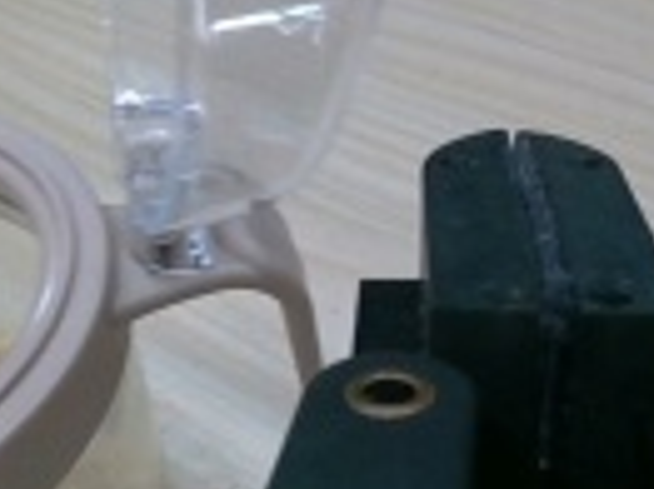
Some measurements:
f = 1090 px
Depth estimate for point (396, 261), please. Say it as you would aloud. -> twenty-eight centimetres
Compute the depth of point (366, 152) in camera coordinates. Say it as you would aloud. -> thirty-one centimetres
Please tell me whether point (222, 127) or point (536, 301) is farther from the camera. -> point (222, 127)
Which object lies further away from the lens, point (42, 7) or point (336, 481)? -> point (42, 7)
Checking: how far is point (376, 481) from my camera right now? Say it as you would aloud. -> six centimetres
